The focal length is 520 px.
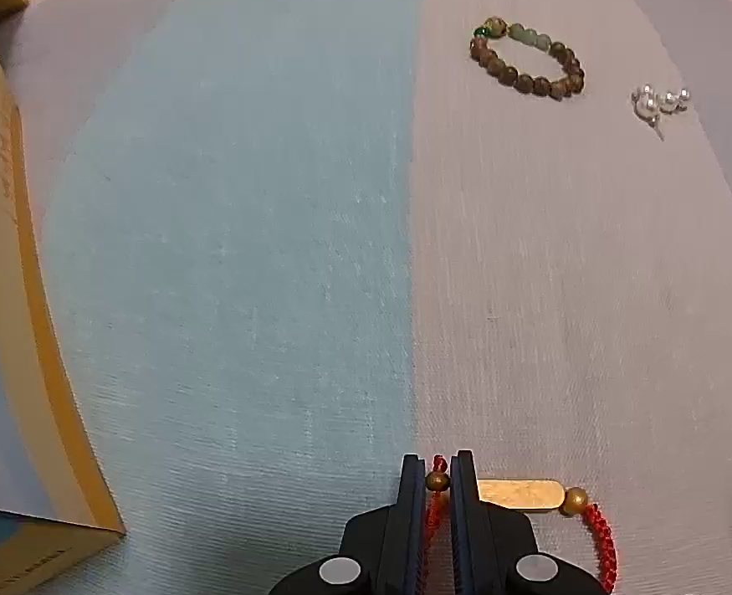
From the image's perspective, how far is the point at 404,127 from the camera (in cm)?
19.9

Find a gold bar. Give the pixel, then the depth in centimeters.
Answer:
[520,494], 13.0 centimeters

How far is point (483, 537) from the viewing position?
83 mm

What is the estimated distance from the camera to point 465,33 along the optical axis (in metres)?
0.239

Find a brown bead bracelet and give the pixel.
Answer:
[527,57]

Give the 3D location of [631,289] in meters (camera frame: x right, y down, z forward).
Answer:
(0.094, -0.005, 0.166)

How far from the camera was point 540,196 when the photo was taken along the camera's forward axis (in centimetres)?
18.4

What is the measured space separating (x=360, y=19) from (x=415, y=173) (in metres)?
0.119

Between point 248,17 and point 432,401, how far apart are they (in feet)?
0.752

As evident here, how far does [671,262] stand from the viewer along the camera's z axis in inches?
6.77

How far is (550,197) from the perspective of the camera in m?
0.184

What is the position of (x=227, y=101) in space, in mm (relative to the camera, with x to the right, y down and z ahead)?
(-62, -86, 209)

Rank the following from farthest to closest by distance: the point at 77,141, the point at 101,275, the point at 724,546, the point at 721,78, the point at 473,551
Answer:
1. the point at 721,78
2. the point at 77,141
3. the point at 101,275
4. the point at 724,546
5. the point at 473,551

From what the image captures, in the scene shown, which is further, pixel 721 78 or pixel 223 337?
pixel 721 78

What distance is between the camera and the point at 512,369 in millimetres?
151

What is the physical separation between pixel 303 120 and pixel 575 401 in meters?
0.148

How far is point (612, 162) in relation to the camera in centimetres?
19.6

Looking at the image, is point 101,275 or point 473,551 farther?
point 101,275

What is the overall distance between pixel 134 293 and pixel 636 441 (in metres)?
0.172
